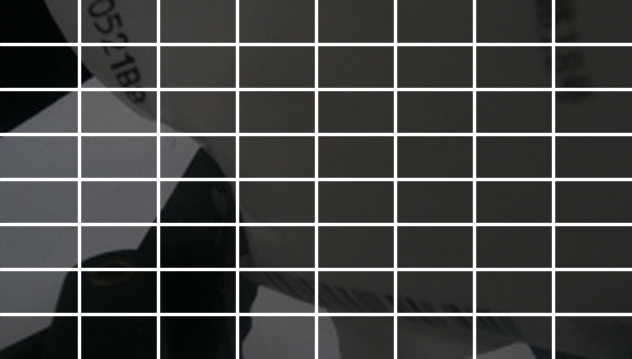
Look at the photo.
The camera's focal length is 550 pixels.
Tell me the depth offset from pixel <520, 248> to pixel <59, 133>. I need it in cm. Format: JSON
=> {"result_cm": 29.4}
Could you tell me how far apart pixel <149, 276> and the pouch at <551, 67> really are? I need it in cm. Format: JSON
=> {"result_cm": 5.5}
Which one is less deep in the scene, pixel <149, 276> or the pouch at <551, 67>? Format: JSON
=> {"result": "pouch at <551, 67>"}
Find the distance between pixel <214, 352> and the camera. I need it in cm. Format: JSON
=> {"result_cm": 8.2}
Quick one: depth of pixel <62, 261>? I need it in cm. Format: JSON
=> {"result_cm": 25.7}
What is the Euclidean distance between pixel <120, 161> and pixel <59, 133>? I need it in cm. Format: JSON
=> {"result_cm": 7.3}
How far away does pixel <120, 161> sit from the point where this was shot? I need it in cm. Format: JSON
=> {"result_cm": 31.0}
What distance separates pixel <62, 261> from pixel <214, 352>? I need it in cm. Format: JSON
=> {"result_cm": 20.2}
